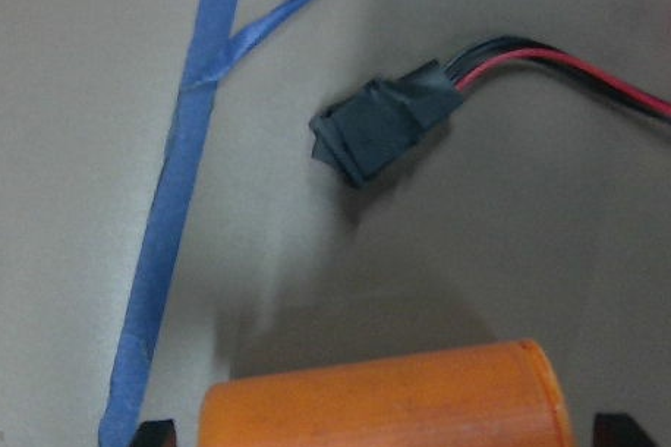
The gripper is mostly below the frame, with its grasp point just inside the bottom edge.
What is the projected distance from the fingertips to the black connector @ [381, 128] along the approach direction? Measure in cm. 1.4 centimetres
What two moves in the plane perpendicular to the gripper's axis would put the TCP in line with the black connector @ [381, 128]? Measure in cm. right by 0.1 centimetres and up by 7.1 centimetres
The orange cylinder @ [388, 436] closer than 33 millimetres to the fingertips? yes
